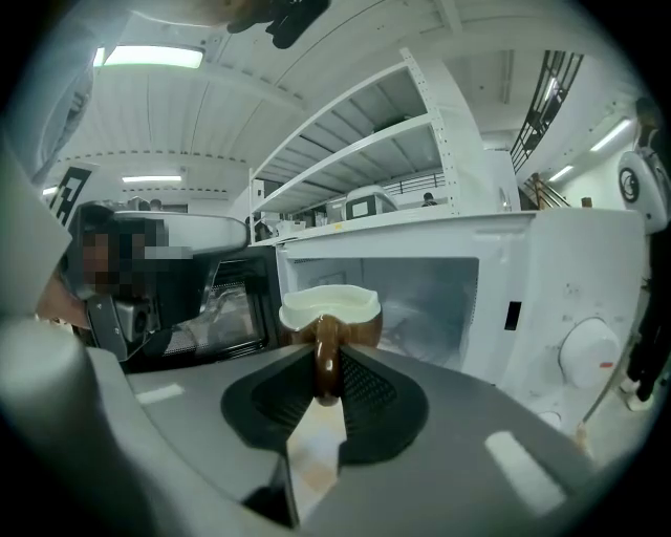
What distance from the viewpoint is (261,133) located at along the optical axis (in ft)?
6.565

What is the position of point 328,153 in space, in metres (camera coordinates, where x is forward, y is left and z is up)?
(1.392, 0.043, 1.119)

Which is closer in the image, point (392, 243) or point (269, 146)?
point (392, 243)

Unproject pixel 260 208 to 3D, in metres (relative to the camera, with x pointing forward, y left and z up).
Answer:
(1.623, 0.809, 0.641)

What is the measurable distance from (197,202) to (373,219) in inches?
204.96

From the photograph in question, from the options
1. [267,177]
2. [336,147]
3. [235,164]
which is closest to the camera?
[336,147]

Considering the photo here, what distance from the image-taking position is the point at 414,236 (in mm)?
125

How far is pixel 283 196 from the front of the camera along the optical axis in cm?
139.1

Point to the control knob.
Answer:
(590, 347)

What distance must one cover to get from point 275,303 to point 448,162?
2.425 feet

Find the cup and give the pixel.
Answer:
[326, 307]

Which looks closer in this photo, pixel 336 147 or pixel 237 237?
pixel 237 237

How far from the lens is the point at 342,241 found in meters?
0.183

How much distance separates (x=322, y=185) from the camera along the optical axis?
1.253m

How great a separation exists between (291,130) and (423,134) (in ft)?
7.154

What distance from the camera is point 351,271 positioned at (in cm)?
45.4

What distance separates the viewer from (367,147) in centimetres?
69.2

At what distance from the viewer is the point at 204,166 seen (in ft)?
7.654

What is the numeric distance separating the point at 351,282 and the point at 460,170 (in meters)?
0.578
